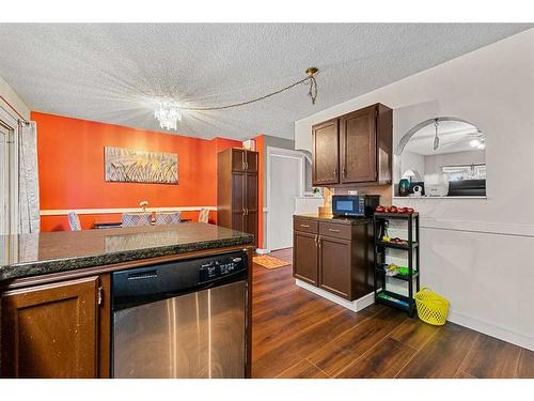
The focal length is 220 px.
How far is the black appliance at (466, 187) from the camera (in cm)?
217.6
